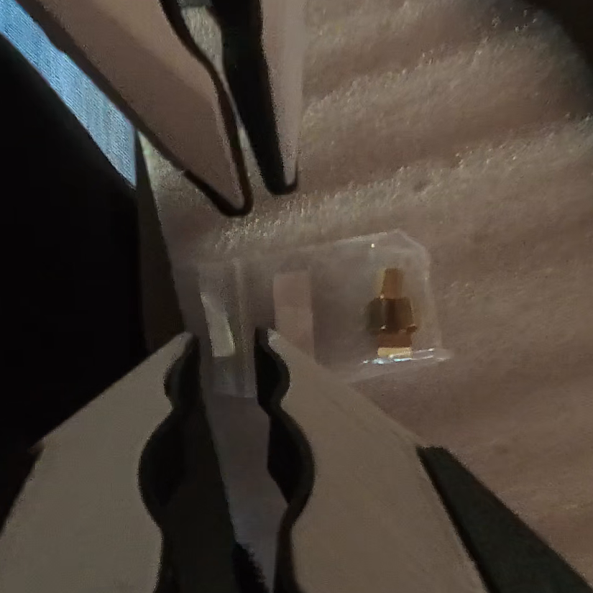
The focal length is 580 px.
Q: The spot at (548, 251) — depth?
A: The distance between the lens and the spot at (548, 251) is 15.5 cm.
Q: quick check: the spot at (64, 183) or the spot at (563, 295) closer to cam?
A: Comparing the spot at (64, 183) and the spot at (563, 295), the smaller distance from the camera belongs to the spot at (563, 295).
Q: Find out if the spot at (171, 107) is farther than 6 cm from the camera
A: yes
Q: closest to cam between the spot at (91, 341) and the spot at (336, 417)?
A: Of the spot at (91, 341) and the spot at (336, 417), the lower depth value goes to the spot at (336, 417).
Q: What's the z-distance of the spot at (566, 81) from the camera?
A: Along the camera's viewing axis, the spot at (566, 81) is 17.2 cm out.
Q: what is distance between the spot at (64, 183) and the spot at (548, 251)
A: The distance from the spot at (64, 183) to the spot at (548, 251) is 13.4 cm.
